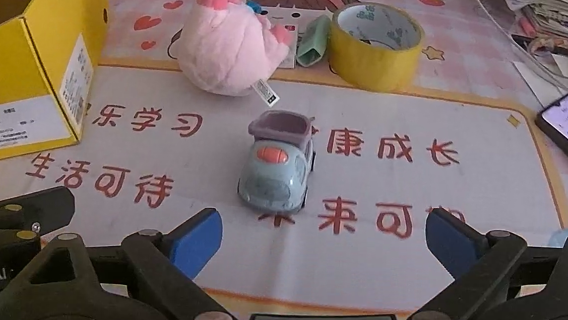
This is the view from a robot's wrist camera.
Edge to edge, how wide is the pink plush pig? A rough figure will do.
8 centimetres

What depth does the camera see the toy car at? A rough figure will do.
20 centimetres

